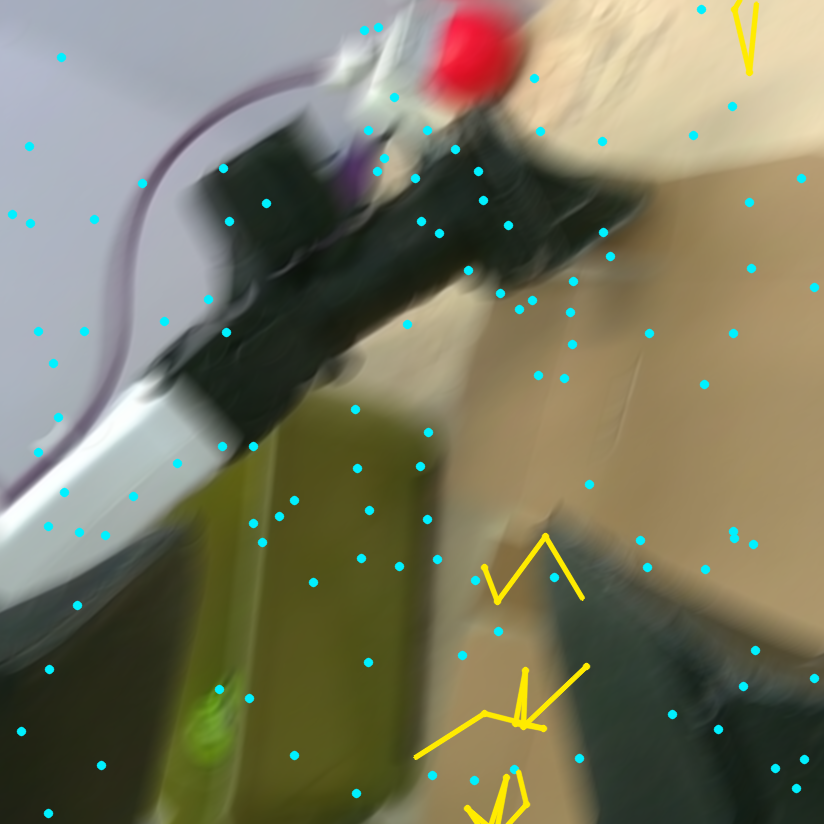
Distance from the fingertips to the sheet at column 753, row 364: 31 cm.
